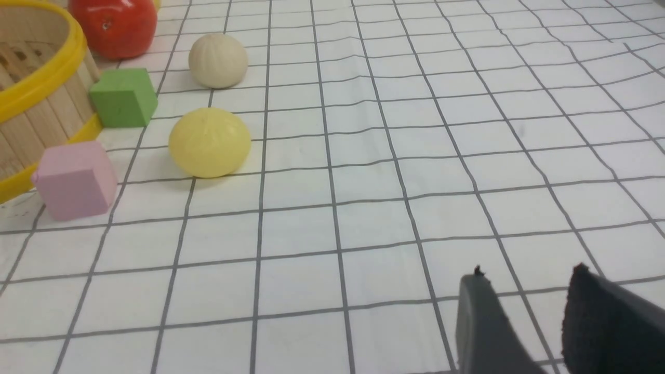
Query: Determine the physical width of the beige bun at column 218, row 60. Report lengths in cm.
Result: Something like 5.2 centimetres.
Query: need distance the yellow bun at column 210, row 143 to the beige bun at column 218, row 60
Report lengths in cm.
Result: My estimate is 12.7 centimetres.
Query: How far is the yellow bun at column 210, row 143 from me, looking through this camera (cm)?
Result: Close to 31.6 centimetres.
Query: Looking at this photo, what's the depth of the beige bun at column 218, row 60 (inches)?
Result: 16.2 inches.
